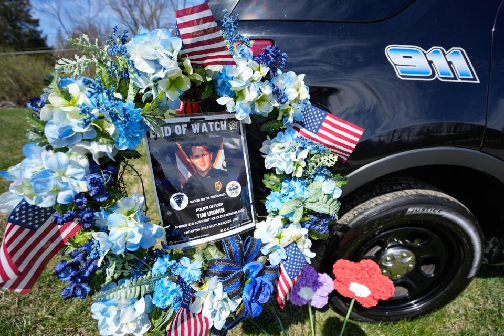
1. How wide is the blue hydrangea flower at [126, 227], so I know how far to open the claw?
approximately 145 mm
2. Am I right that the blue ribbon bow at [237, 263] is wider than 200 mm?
no
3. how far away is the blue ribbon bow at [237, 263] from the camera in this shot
approximately 891 mm
